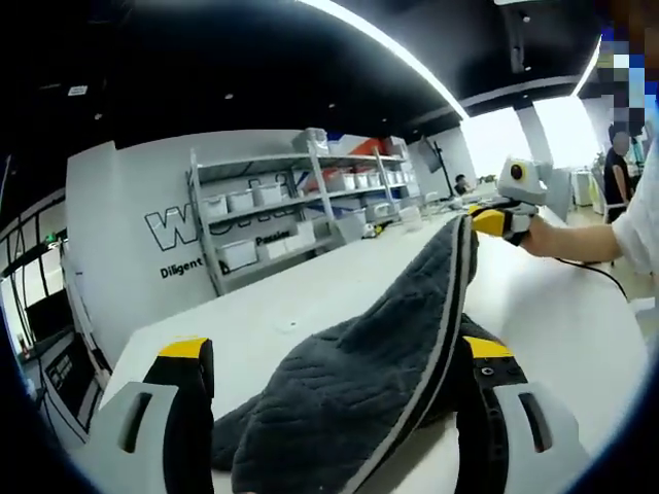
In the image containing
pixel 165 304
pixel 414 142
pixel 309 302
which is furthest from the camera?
pixel 414 142

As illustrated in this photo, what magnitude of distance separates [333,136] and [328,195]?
1806 millimetres

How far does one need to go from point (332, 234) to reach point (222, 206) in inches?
53.18

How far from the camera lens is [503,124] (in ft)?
12.126

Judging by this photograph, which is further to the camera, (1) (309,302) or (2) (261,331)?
(1) (309,302)

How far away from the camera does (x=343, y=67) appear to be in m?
2.037

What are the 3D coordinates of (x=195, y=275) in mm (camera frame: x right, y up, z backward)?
(-1580, -335, -2125)

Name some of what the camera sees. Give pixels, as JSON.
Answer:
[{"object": "cable", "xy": [591, 269]}, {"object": "dark grey quilted towel", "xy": [360, 381]}, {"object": "white table", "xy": [309, 288]}]

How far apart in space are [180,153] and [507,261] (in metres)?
3.060

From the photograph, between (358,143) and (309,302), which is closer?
(309,302)

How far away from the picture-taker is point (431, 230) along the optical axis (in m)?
1.030

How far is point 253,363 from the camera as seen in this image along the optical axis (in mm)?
295

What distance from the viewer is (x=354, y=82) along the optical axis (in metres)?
2.435

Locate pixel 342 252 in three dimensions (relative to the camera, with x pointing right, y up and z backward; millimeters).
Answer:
(45, -35, -1129)

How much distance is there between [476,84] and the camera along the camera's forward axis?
2810mm

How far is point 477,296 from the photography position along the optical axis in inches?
11.71

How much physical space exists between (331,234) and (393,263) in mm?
2347

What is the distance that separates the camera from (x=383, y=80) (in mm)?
2531
